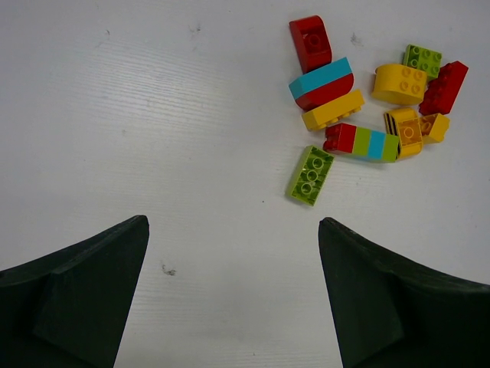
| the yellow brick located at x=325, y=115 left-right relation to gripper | right |
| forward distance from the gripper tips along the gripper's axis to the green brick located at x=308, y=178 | 151 mm |
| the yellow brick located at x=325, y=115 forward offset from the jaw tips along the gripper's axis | 190 mm |
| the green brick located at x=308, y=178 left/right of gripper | right |
